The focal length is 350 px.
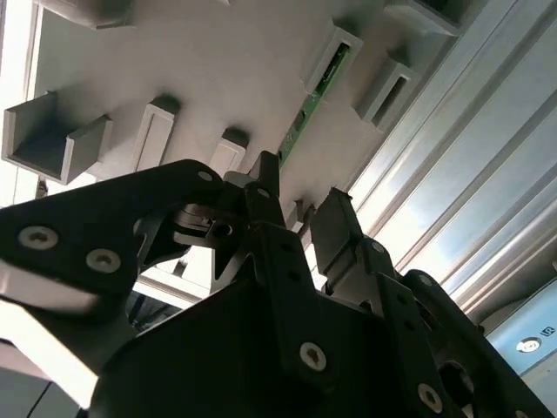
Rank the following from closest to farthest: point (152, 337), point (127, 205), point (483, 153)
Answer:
1. point (152, 337)
2. point (127, 205)
3. point (483, 153)

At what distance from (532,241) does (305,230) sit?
0.181 m

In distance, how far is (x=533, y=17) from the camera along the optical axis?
0.617ft

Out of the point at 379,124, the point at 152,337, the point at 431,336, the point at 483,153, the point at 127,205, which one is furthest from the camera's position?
the point at 483,153

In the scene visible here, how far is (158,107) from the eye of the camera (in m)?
0.205

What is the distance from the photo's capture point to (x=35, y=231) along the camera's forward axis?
0.224 ft

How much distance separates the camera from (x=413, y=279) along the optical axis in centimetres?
12.1

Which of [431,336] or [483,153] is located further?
[483,153]

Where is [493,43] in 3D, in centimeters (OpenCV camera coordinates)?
(12.3, -9.3, 19.5)

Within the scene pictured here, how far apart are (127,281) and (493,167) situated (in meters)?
0.246

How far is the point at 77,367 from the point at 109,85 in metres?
0.193

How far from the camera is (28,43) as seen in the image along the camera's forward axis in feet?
0.677

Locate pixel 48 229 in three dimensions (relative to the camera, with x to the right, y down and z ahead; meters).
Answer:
(-0.047, 0.005, 0.070)

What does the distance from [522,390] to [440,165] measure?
0.172m

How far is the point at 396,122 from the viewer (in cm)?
22.1

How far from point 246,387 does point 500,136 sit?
0.233 m

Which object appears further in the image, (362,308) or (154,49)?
(154,49)

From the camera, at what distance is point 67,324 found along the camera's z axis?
6.6 cm

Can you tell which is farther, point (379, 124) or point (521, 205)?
point (521, 205)

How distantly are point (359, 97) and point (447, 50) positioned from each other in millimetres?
55

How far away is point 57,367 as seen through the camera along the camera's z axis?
6.5 centimetres

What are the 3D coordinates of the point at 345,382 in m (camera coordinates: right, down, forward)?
(0.014, 0.036, 0.070)

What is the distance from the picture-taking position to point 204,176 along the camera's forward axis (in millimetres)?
115
